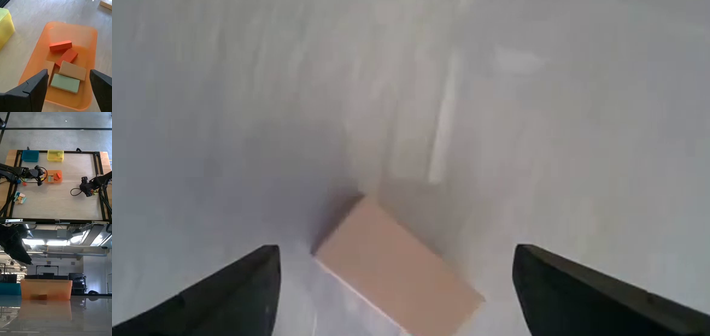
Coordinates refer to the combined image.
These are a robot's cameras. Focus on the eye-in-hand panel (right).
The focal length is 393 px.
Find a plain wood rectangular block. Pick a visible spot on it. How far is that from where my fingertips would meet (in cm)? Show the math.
Where the fingertips would meet: at (396, 269), depth ≈ 10.9 cm
Plain wood rectangular block: at (397, 273), depth ≈ 14.3 cm
Ahead = object depth - fingertip depth = 14.3 - 10.9 = 3.4 cm
Right of the fingertips ≈ 0.4 cm
Down from the fingertips ≈ 0.7 cm
Straight-line distance = √(ahead² + right² + down²) = √(3.4² + 0.4² + 0.7²) = 3.5 cm
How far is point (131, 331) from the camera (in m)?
0.06
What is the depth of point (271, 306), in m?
0.10
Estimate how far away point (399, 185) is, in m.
0.15
